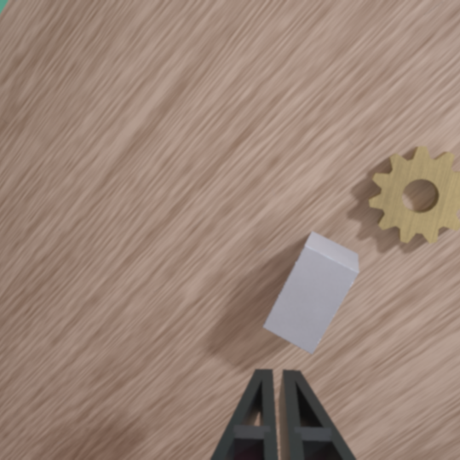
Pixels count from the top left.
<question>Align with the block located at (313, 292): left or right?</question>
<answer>right</answer>
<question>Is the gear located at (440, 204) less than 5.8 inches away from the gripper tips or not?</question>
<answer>yes</answer>
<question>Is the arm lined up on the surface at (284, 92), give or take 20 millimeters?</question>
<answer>no</answer>
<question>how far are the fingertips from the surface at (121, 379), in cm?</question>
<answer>12.9 centimeters</answer>
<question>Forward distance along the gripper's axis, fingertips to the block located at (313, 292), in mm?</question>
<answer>43 millimeters</answer>
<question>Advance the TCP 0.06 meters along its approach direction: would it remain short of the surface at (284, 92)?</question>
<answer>yes</answer>
